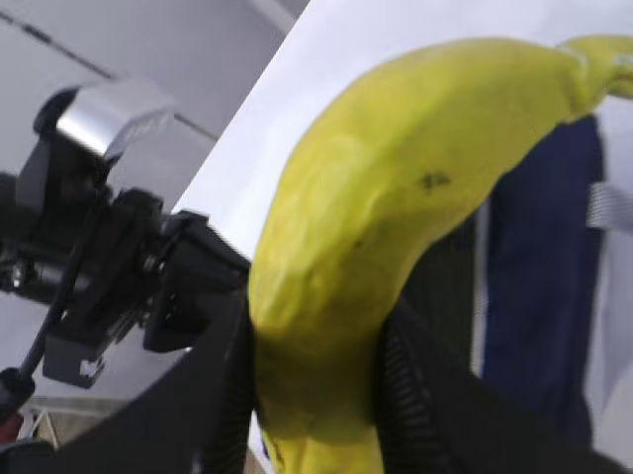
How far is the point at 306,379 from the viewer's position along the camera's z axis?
0.096 m

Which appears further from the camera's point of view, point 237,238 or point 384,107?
point 237,238

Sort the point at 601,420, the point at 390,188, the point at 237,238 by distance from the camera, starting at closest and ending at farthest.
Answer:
1. the point at 390,188
2. the point at 601,420
3. the point at 237,238

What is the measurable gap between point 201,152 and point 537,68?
116.6 centimetres

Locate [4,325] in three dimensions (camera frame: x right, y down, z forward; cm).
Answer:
(-58.7, 20.0, 91.3)

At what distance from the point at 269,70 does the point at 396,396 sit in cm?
67.5

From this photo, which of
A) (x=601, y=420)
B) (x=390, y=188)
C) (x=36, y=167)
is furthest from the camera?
(x=601, y=420)

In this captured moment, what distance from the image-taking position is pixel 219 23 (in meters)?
1.153

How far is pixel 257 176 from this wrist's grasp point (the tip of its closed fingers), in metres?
0.537

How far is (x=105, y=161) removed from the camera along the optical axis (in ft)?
0.774

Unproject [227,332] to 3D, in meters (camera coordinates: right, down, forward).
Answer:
(-0.018, 0.022, 0.094)

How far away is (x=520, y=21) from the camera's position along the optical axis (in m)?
0.492

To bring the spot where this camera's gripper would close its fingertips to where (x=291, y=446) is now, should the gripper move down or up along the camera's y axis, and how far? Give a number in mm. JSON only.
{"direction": "down", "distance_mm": 22}

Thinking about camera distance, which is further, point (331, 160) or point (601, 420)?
point (601, 420)

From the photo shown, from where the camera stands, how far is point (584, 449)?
0.060 m

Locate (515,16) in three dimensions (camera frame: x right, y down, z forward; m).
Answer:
(0.200, -0.206, 0.497)

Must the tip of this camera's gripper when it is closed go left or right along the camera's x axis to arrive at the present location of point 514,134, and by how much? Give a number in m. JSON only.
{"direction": "right", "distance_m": 0.039}

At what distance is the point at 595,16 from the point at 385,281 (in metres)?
0.470

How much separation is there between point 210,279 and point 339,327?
0.503 ft

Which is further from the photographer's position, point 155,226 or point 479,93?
point 155,226

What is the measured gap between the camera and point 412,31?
57.3 centimetres

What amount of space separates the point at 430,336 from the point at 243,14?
1236 millimetres

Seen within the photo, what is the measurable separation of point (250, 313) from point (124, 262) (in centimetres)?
14.3

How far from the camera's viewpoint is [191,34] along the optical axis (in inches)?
43.88

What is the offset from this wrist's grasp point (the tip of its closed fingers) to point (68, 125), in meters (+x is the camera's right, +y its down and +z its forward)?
(-0.110, -0.067, 0.096)

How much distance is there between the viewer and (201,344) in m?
0.090

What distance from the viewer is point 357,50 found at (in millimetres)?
617
